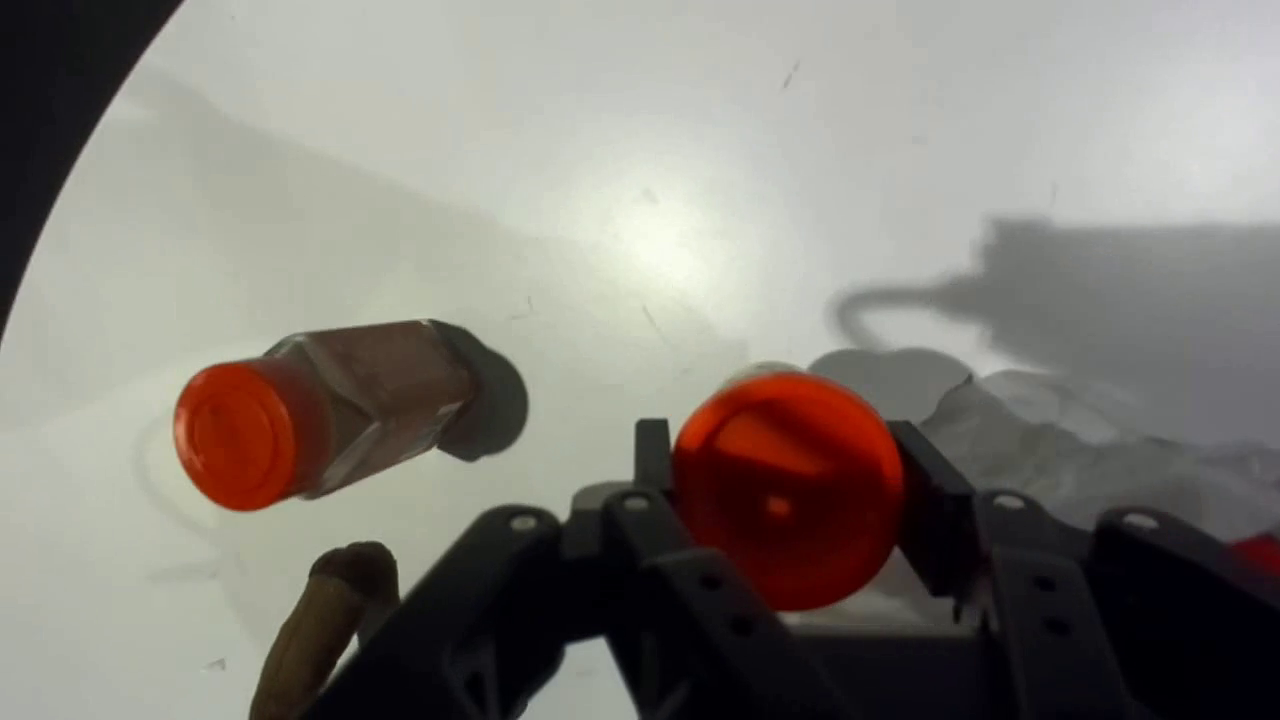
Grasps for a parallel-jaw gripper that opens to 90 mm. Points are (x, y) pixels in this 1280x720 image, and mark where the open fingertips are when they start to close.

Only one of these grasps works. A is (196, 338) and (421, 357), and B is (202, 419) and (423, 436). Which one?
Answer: B

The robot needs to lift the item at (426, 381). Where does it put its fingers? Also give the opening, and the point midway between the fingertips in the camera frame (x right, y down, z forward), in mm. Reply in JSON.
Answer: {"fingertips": [[272, 305], [339, 522]], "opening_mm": 73, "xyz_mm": [-109, 16, 237]}

